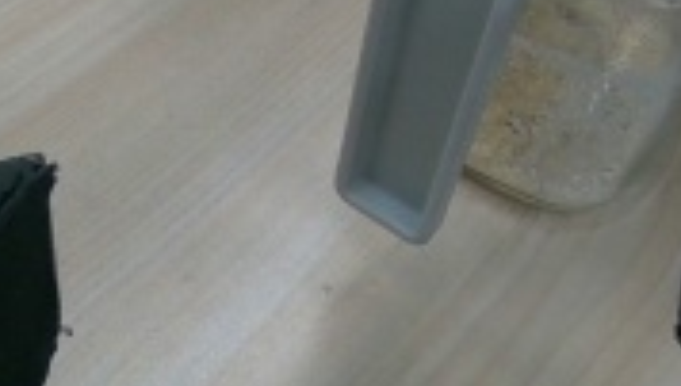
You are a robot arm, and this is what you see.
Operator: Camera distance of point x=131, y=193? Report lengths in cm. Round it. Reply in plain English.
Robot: Point x=131, y=193 lies at roughly 19 cm from the camera.
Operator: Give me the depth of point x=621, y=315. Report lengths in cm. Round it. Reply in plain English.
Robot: Point x=621, y=315 has a depth from the camera of 18 cm.
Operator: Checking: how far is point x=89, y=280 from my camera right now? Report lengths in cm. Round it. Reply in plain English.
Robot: Relative to the camera, point x=89, y=280 sits at a depth of 18 cm.
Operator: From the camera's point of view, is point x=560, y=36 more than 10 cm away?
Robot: Yep.
